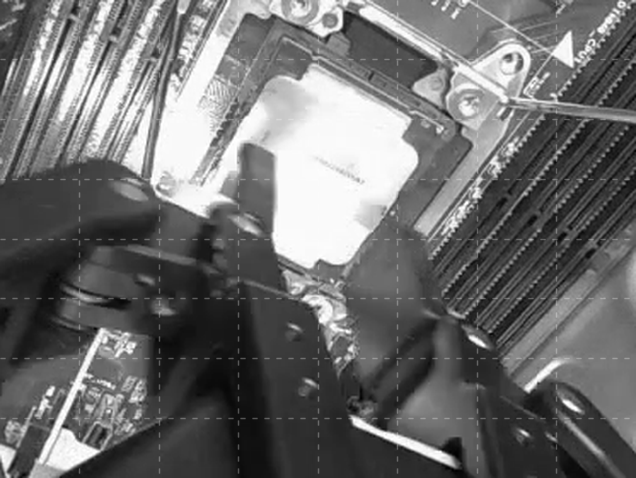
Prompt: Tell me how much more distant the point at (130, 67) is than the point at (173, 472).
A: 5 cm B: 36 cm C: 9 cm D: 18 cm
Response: C

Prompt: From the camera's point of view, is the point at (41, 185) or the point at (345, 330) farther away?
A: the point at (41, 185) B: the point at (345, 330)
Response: B

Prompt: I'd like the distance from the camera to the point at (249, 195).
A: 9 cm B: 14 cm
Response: B

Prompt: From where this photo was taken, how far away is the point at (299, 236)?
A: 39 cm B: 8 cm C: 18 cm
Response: C

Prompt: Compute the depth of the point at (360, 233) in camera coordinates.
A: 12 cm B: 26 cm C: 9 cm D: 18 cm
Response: D

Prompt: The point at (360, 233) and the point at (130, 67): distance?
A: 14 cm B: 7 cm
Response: B

